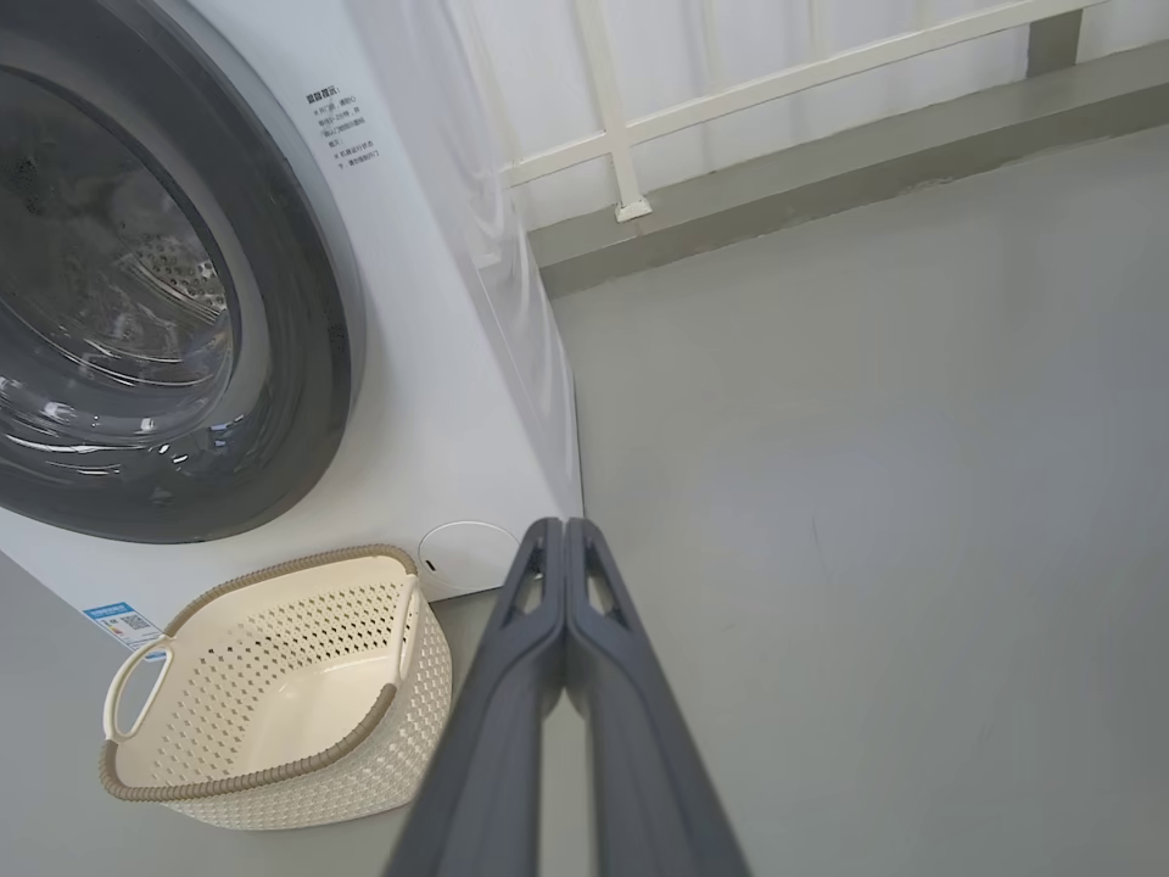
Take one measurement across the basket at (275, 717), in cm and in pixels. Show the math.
True span ≈ 23.7 cm
Opposite edges: (251, 574), (294, 826)
Span in pixels = sqrt((294 - 251)^2 + (826 - 574)^2) = 256 px
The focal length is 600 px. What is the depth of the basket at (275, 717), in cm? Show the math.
Depth = focal length * true span / span in pixels = 600 * 23.7 / 256 = 55.5 cm
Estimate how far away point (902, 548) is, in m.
0.519
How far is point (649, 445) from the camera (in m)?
0.749
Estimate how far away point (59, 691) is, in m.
0.762
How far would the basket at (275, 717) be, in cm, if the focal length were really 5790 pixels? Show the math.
Depth = focal length * true span / span in pixels = 5790 * 23.7 / 256 = 536.0 cm
